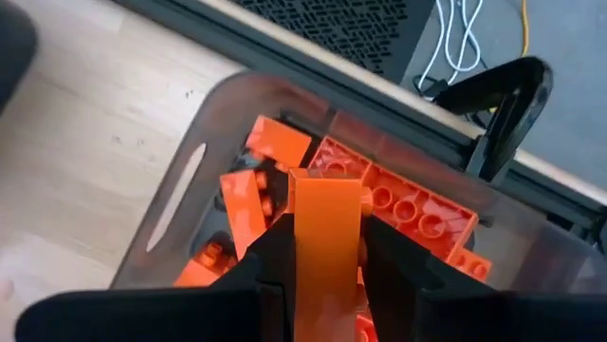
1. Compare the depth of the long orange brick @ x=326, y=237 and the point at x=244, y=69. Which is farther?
The point at x=244, y=69.
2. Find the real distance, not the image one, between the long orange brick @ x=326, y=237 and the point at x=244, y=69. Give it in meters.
0.148m.
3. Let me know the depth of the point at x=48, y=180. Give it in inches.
7.8in.
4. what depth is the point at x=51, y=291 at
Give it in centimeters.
20.4cm.
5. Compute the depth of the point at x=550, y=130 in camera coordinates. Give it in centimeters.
107.4cm.
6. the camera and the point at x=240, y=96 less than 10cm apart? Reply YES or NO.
NO.
